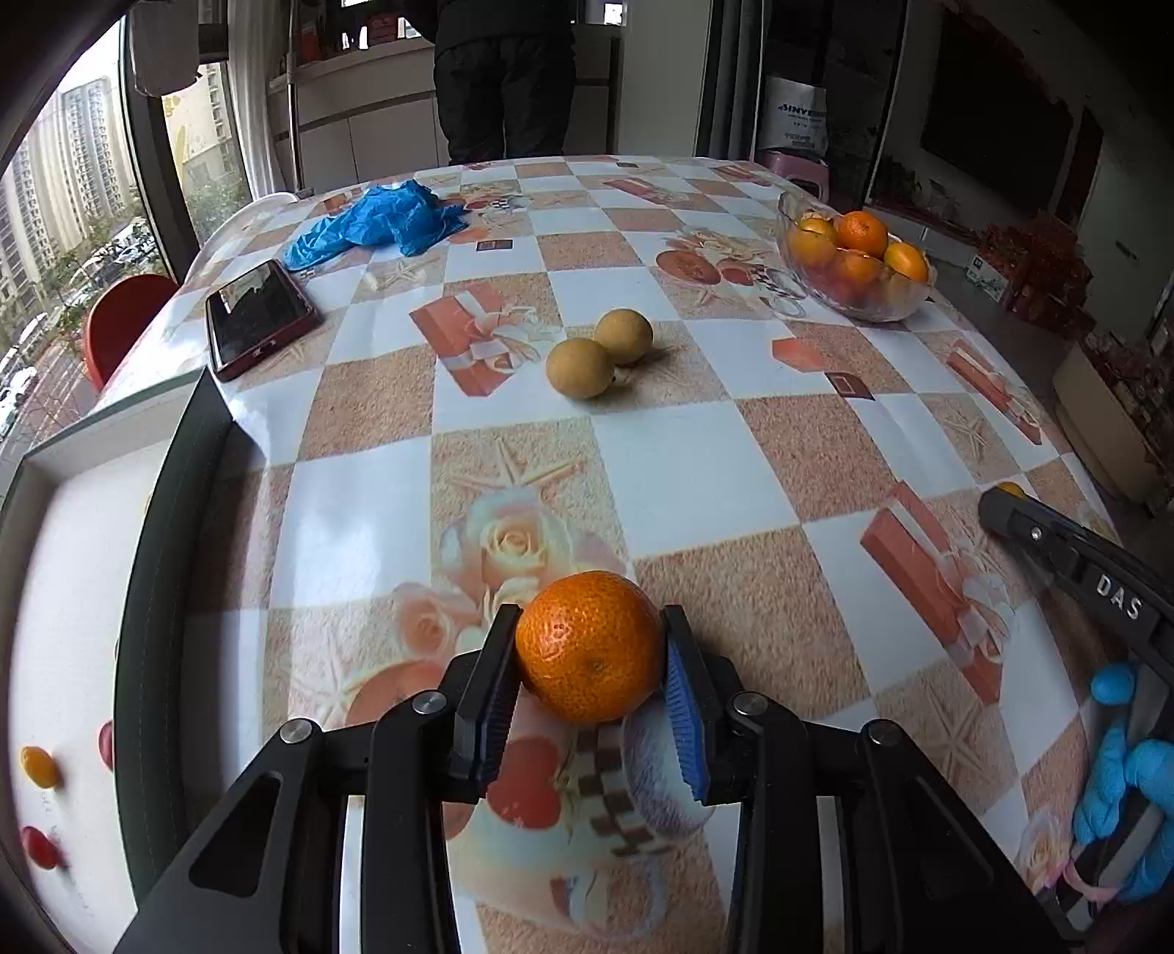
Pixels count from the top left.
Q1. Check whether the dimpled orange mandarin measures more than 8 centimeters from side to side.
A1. nope

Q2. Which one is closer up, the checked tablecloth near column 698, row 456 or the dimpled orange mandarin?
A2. dimpled orange mandarin

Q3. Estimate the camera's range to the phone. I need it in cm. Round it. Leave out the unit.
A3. 22

